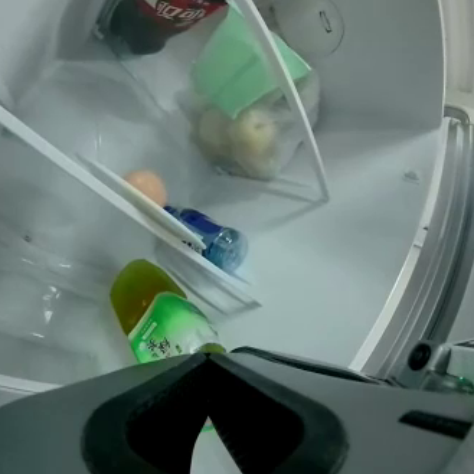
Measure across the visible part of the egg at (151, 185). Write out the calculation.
Actual size ≈ 3.8 cm
Endpoints: (132, 171), (166, 196)
Apparent size = √((166 - 132)² + (196 - 171)²) = 42 px
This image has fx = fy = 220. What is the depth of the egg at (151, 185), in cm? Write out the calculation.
Distance = focal length × actual size / apparent size = 220 × 3.8 / 42 = 19.9 cm
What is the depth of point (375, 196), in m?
0.274
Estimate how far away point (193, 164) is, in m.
0.463
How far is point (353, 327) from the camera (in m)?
0.231
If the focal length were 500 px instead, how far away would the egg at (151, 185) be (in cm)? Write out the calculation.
Distance = focal length × actual size / apparent size = 500 × 3.8 / 42 = 45.2 cm
